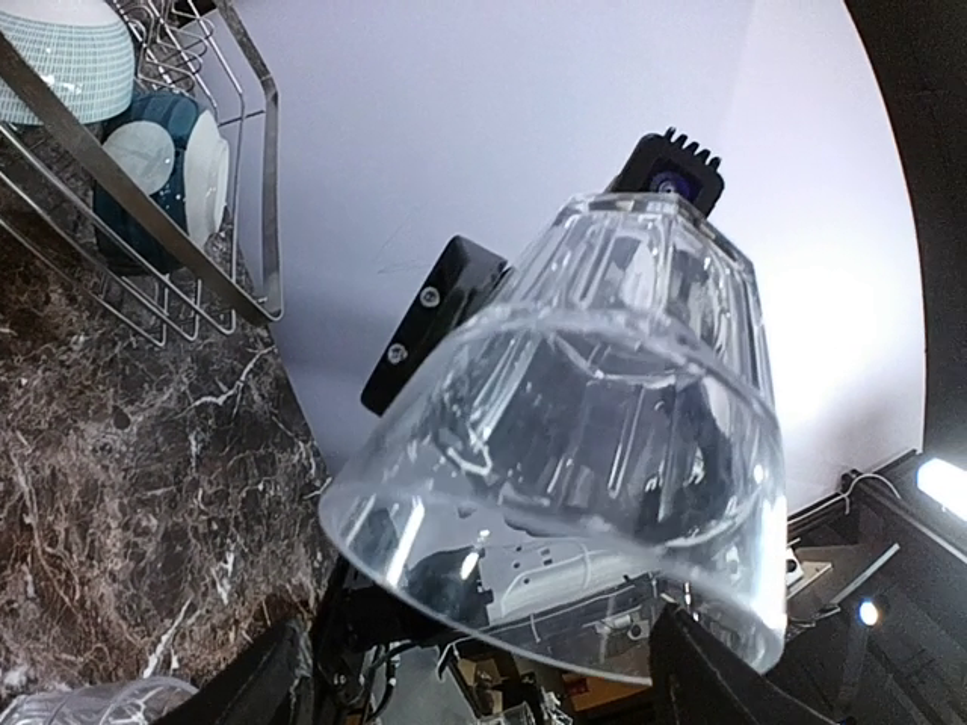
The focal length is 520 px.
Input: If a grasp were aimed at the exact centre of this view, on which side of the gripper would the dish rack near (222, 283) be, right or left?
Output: left
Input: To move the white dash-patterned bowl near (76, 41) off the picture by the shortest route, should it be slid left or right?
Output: left
